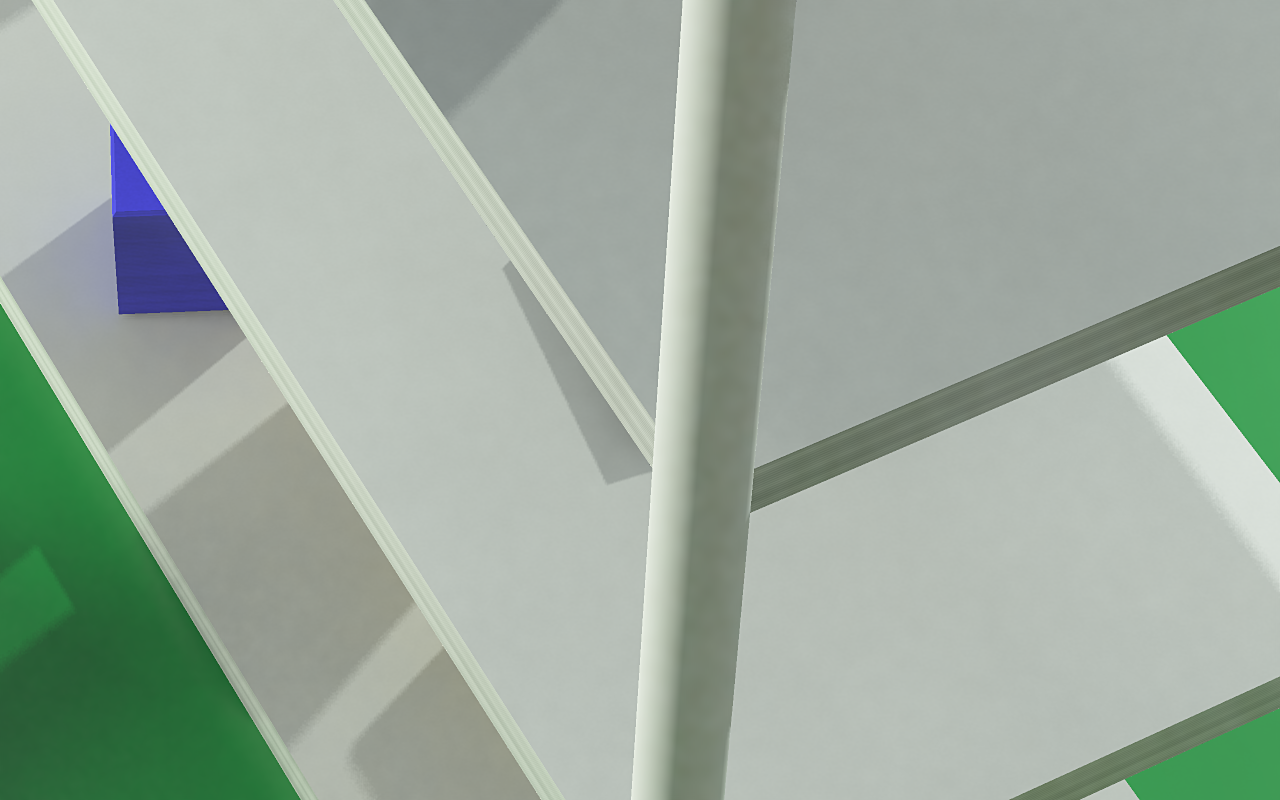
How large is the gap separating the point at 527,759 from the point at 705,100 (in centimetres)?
25.6

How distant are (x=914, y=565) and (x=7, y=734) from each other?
9.76 inches

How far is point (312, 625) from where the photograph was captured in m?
1.17

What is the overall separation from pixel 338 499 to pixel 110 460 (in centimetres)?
5.3

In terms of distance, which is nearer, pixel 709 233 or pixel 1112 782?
pixel 709 233

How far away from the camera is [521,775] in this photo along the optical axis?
114.4 cm

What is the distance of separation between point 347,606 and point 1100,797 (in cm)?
17.1

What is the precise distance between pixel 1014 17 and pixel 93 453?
1.192 ft

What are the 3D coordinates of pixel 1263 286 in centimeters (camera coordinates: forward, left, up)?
(88.4, -10.4, 1.9)

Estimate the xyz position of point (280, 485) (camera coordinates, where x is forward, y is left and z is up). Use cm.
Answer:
(118.9, 8.1, -1.9)

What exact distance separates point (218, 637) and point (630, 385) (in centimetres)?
32.9

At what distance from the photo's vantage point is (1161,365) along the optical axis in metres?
1.04

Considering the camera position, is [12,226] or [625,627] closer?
[625,627]

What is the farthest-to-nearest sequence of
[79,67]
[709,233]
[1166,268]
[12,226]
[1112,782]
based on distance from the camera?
[12,226] > [79,67] > [1112,782] > [1166,268] > [709,233]

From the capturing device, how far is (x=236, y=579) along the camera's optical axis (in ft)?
3.85

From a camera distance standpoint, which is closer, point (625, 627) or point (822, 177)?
point (822, 177)

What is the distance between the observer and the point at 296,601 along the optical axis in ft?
3.84

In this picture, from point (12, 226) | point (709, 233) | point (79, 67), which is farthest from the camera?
point (12, 226)

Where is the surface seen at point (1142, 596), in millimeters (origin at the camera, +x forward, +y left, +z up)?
(1006, -96, -37)

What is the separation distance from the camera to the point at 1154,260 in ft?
2.87

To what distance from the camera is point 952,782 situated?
978 mm

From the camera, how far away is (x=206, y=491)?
46.76 inches

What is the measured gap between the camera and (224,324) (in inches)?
47.91
